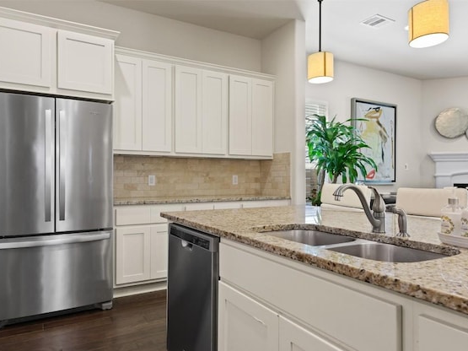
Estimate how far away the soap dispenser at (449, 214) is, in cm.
116.5
